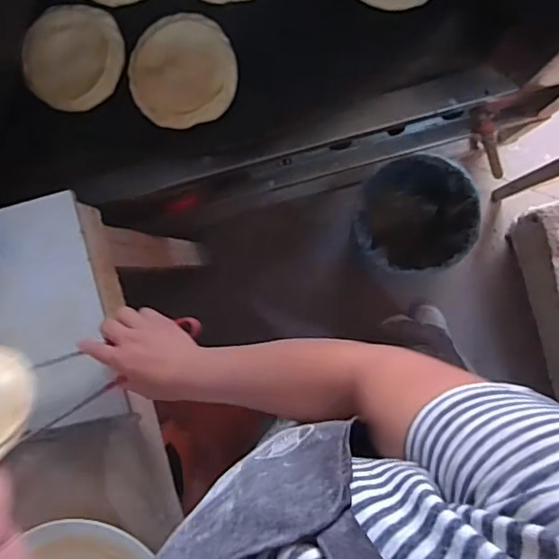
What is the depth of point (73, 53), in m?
0.70
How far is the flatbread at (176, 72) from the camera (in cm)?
70.8
